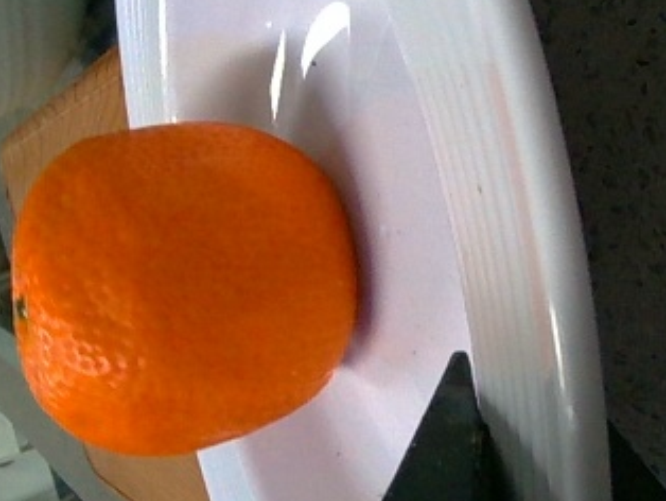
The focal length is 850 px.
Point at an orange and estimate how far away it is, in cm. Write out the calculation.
Location: (183, 283)
Edge pixels: (169, 125), (201, 448)
Size in pixels = sqrt((201 - 169)^2 + (448 - 125)^2) = 325 px
True size ≈ 6.1 cm
Distance from the camera = focal length * true size / size in pixels = 850 * 6.1 / 325 = 16.0 cm
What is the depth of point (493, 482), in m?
0.081
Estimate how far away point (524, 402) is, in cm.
7.2
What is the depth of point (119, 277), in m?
0.144
